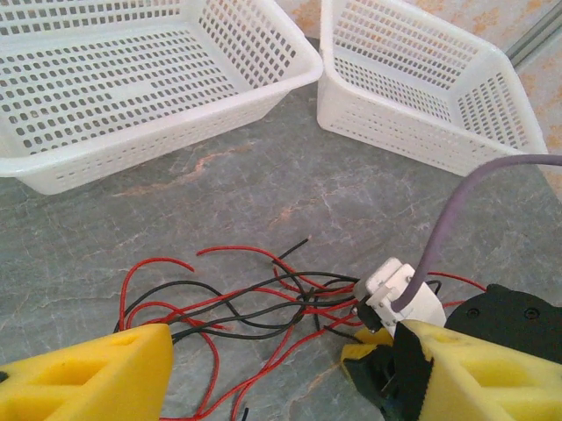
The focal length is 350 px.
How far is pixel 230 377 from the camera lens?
30.4 centimetres

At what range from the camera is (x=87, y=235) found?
12.52 inches

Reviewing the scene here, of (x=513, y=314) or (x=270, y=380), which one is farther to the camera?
(x=270, y=380)

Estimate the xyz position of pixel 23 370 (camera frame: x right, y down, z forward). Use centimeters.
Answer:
(-5.0, 3.1, 6.7)

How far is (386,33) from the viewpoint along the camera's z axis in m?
0.574

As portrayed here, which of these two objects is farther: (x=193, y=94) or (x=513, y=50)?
(x=513, y=50)

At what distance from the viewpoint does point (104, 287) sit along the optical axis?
0.303 meters

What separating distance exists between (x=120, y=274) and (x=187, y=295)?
0.063 m

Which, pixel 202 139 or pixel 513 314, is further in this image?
pixel 202 139

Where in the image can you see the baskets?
[176,132]

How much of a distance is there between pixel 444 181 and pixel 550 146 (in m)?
0.346

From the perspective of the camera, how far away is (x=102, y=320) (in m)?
0.290

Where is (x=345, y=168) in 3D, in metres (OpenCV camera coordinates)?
(0.094, -0.058, 0.475)

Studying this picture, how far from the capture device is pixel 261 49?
0.436 m

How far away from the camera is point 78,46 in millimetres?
408

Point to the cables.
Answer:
[255,297]

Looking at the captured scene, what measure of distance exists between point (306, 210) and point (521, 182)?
0.448m

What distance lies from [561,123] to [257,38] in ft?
2.096

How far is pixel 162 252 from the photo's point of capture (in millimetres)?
335
